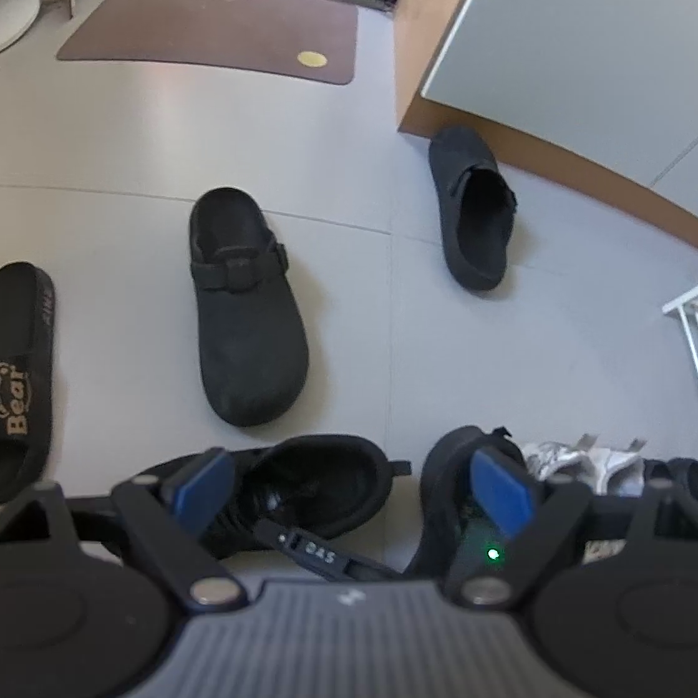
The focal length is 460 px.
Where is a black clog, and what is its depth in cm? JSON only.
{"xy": [246, 305], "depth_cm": 43.6}
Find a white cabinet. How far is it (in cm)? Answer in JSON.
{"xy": [635, 31], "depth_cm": 42.8}
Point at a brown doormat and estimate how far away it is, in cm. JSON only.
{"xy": [211, 31], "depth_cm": 70.0}
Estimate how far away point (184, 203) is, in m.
0.548
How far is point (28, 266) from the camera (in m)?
0.430
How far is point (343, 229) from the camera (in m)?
0.591
